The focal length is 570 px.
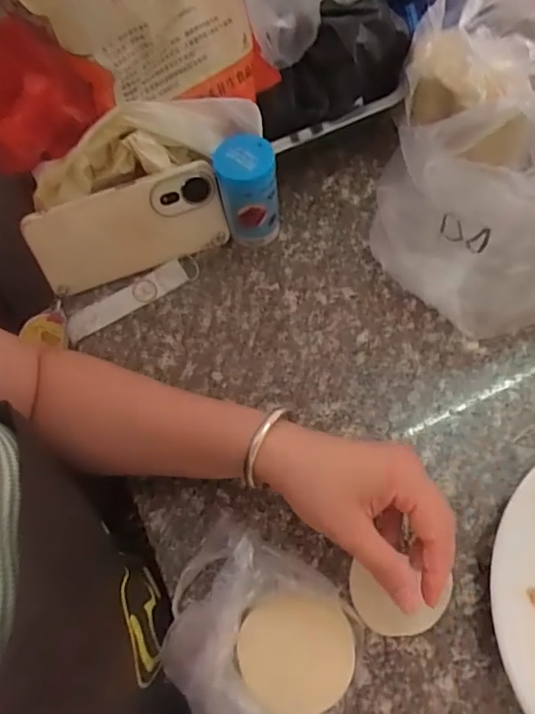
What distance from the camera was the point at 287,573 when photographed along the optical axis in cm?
37.0

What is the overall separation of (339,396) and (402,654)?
0.183 m

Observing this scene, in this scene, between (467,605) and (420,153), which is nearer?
(467,605)

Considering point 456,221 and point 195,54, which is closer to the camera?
point 456,221

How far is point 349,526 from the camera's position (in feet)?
1.059

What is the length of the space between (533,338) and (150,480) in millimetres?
323

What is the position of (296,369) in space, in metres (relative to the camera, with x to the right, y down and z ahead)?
(0.024, 0.010, 0.465)

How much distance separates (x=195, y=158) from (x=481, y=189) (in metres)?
0.233

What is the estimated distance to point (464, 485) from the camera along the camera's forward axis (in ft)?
1.355

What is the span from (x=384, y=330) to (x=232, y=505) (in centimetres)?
18.8

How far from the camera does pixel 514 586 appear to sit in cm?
36.4

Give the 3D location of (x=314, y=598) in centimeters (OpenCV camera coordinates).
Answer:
(3.0, 15.5, 36.6)

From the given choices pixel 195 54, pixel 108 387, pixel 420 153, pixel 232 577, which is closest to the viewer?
pixel 232 577

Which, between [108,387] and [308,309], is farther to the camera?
[308,309]

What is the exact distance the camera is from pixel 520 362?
1.483ft

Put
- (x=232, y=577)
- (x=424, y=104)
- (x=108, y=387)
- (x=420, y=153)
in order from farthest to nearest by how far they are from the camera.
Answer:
1. (x=424, y=104)
2. (x=420, y=153)
3. (x=108, y=387)
4. (x=232, y=577)

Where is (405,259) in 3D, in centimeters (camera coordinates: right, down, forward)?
(11.6, -8.2, 48.2)

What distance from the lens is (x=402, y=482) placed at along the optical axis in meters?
0.321

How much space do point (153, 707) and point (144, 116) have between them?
438 mm

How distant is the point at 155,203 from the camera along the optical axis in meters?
0.484

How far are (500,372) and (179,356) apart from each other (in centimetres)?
25.9

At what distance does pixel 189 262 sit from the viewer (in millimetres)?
518

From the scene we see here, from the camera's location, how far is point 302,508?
13.00 inches
